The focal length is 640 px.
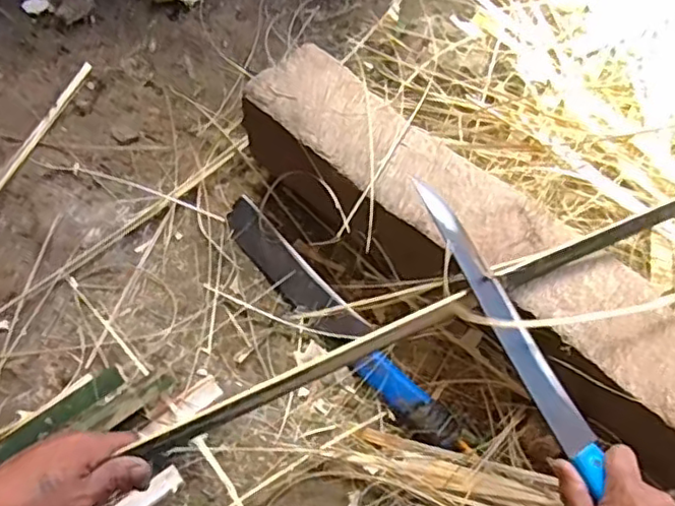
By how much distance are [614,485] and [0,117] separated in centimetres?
77.7

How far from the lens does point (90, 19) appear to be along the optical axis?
899 mm

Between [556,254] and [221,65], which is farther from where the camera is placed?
[221,65]

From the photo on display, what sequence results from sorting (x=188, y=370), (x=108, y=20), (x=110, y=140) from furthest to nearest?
1. (x=108, y=20)
2. (x=110, y=140)
3. (x=188, y=370)

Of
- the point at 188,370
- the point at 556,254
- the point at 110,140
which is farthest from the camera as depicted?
the point at 110,140

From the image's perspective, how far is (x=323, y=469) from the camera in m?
0.643

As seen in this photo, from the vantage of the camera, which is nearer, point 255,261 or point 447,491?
point 447,491

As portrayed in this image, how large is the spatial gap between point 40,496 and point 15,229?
1.287 feet

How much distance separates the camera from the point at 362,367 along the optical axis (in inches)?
26.66

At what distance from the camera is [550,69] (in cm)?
84.1

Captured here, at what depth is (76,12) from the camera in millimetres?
890

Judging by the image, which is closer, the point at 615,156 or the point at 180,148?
the point at 615,156

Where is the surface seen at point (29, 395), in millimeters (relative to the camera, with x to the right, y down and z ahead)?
(-316, 147, 658)

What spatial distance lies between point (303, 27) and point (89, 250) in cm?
41.7

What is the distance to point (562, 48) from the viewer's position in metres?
0.869

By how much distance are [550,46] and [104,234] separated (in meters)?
0.629

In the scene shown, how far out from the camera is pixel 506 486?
61.9 cm

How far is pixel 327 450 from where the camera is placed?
64.8 centimetres

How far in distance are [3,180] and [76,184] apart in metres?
0.082

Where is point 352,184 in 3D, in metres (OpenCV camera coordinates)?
(0.015, -0.071, 0.659)

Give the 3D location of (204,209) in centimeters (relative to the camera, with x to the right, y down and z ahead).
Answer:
(-16.2, -5.3, 77.9)

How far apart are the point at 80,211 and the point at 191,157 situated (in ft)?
0.483

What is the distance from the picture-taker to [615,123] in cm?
79.1
